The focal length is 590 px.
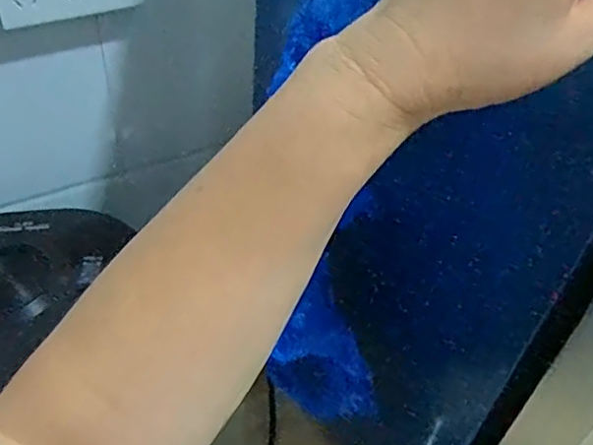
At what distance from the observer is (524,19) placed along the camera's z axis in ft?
0.610

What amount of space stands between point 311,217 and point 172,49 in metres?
0.440

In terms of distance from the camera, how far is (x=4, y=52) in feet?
1.618

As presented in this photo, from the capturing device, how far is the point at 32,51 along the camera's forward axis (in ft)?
1.668

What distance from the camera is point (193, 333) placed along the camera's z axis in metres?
0.213

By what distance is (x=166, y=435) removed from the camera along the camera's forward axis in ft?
0.726

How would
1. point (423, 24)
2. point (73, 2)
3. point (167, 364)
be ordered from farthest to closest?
point (73, 2), point (167, 364), point (423, 24)

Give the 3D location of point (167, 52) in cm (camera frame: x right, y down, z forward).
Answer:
(-13.8, -17.9, 59.2)

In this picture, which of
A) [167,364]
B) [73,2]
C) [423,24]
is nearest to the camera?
[423,24]

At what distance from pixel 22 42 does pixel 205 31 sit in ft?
0.629

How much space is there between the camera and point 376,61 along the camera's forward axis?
198 millimetres

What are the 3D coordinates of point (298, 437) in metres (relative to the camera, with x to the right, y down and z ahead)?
(-0.003, 0.221, 0.640)

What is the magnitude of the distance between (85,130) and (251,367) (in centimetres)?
47.3

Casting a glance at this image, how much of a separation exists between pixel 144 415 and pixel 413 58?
0.157 metres

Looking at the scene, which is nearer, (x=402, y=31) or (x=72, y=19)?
(x=402, y=31)

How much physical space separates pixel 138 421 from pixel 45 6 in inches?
15.28

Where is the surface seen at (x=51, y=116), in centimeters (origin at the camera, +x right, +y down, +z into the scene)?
(-26.4, -11.3, 59.3)

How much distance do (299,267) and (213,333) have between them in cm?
4.0

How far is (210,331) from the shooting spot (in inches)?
8.45

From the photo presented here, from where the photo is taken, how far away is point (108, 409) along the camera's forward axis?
0.696 feet

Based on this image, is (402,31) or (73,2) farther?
(73,2)

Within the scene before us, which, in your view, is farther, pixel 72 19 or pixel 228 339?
pixel 72 19

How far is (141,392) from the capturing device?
214mm
